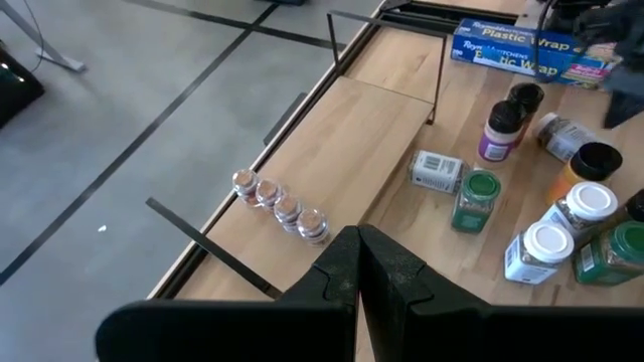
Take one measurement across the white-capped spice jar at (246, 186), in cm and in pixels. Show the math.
True size ≈ 5.2 cm
Opposite edges: (246, 169), (246, 202)
Apparent size = 202 - 169 = 33 px
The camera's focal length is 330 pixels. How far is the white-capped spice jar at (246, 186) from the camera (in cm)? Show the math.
Depth = focal length * true size / apparent size = 330 * 5.2 / 33 = 52.0 cm
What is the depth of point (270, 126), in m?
1.895
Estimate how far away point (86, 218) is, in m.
1.802
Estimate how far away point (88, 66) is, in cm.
268.0
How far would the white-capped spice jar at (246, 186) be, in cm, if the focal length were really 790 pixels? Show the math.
Depth = focal length * true size / apparent size = 790 * 5.2 / 33 = 124.5 cm
